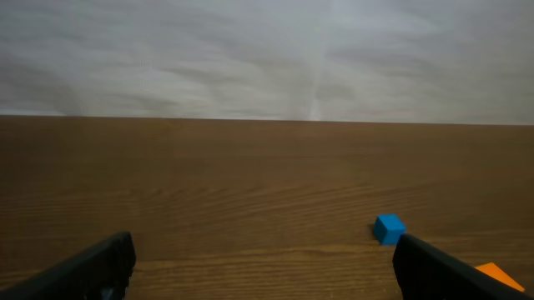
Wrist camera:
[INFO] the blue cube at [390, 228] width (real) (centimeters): 4
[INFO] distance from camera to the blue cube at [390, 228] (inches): 13
